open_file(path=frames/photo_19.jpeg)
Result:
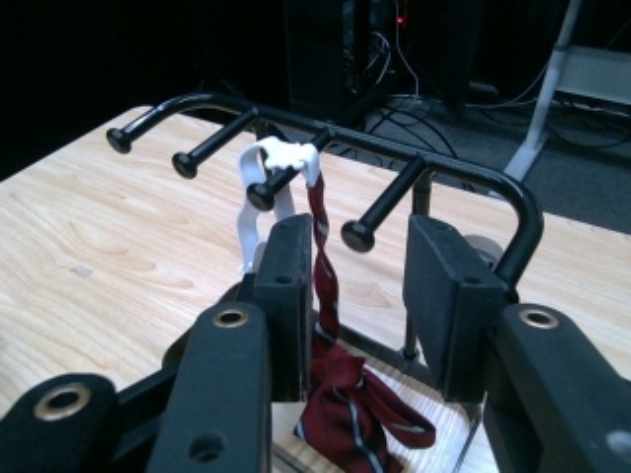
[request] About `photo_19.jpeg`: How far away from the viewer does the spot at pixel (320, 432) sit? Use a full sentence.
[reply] The distance from the camera to the spot at pixel (320, 432) is 257 millimeters.
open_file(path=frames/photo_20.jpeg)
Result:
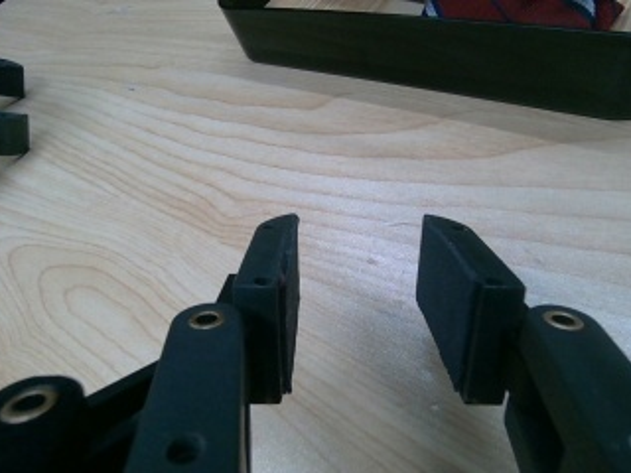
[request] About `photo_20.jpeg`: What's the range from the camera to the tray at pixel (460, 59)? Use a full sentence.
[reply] The z-distance from the camera to the tray at pixel (460, 59) is 150 millimeters.
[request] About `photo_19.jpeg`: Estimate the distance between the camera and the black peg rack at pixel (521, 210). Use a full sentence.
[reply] The black peg rack at pixel (521, 210) appears at a camera distance of 142 millimeters.
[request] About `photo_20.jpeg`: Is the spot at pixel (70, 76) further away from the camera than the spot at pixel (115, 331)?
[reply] yes
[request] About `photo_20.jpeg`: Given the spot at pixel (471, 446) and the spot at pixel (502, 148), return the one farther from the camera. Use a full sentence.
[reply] Seen from the camera, of the spot at pixel (471, 446) and the spot at pixel (502, 148) the further one is the spot at pixel (502, 148).
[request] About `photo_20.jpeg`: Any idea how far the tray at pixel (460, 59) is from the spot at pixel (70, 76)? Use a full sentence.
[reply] The distance separating the tray at pixel (460, 59) and the spot at pixel (70, 76) is roughly 263 millimeters.
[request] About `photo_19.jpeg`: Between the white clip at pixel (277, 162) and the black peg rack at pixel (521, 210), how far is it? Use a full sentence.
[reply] As the crow flies, the black peg rack at pixel (521, 210) to the white clip at pixel (277, 162) is 92 millimeters.
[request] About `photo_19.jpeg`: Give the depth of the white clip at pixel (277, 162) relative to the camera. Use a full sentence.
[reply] The depth of the white clip at pixel (277, 162) is 173 millimeters.
